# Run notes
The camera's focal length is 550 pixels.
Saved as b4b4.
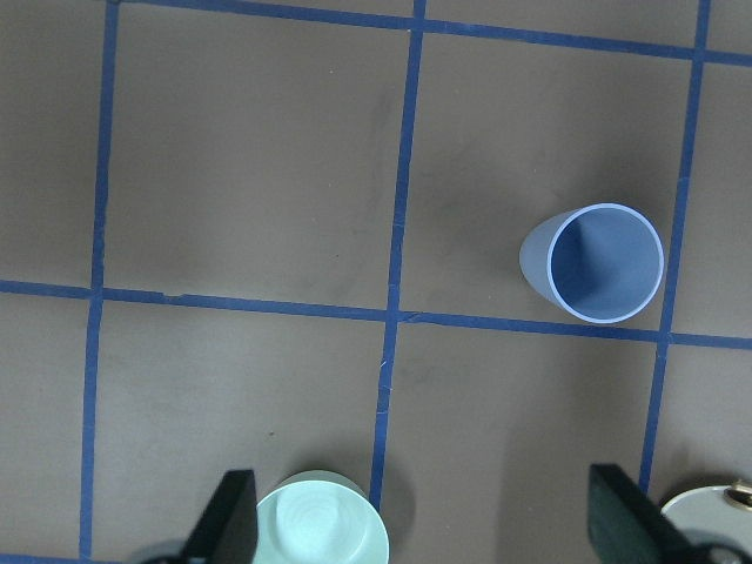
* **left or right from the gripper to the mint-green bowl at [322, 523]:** Left.
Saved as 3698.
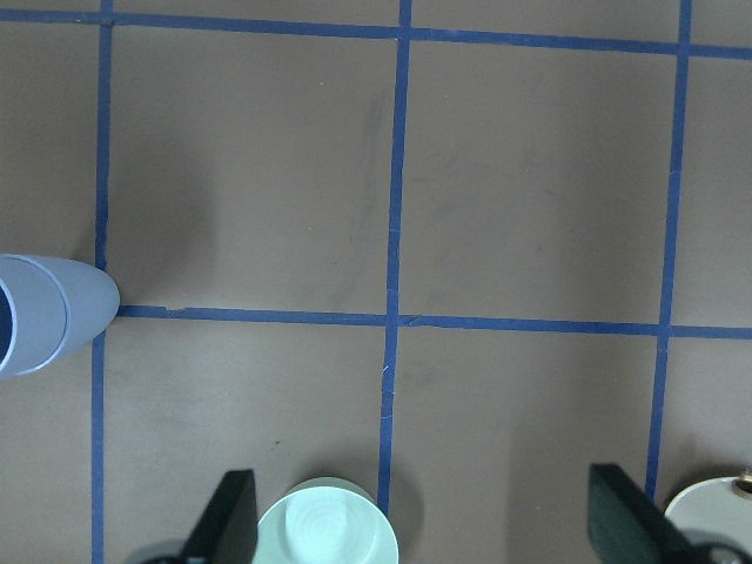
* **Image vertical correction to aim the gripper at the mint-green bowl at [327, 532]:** Down.
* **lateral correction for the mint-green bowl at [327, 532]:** Left by 56 millimetres.
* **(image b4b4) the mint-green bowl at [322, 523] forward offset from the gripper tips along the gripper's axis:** 290 millimetres.
